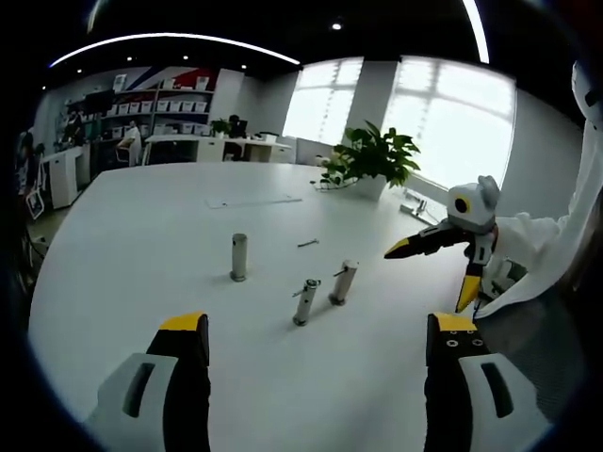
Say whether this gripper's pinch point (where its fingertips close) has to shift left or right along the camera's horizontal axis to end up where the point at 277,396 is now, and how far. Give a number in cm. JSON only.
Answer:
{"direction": "left", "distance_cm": 3.7}

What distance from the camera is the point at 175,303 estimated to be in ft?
0.610

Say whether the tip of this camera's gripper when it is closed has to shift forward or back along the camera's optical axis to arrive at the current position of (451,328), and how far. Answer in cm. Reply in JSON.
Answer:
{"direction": "back", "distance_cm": 4.5}

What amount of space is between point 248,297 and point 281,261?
10.0 cm

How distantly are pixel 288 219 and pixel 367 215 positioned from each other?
0.312 metres

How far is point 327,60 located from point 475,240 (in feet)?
14.143

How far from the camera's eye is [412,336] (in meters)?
0.227

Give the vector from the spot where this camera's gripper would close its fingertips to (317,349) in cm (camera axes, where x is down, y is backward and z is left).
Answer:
(7.3, -7.5, 0.0)

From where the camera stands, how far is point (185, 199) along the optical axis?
441 millimetres

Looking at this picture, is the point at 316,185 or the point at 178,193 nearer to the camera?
the point at 178,193

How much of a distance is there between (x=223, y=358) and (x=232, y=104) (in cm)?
568.9

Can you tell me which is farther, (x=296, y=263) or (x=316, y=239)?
(x=316, y=239)

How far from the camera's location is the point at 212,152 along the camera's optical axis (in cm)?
242.8

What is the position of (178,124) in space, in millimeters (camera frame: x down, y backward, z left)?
(-2557, -3524, 3298)

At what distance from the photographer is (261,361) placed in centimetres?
16.2

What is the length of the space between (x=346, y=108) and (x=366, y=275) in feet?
10.830

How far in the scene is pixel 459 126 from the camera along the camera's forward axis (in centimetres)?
168.8

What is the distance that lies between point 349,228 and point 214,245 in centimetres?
33.7

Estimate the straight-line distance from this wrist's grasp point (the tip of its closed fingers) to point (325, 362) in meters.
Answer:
0.103

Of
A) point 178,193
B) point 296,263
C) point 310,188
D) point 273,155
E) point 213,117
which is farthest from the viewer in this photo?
point 213,117

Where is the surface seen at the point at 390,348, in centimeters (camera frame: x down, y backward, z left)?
(15.0, -20.5, -9.6)

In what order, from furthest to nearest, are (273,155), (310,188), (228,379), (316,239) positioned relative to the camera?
(273,155) → (310,188) → (316,239) → (228,379)

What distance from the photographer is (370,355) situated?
7.59 inches

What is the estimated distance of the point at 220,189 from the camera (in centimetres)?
55.7

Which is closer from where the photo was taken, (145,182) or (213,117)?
(145,182)

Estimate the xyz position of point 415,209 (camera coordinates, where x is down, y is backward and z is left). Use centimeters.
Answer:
(-11.4, -102.4, -57.8)

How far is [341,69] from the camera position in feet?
9.010
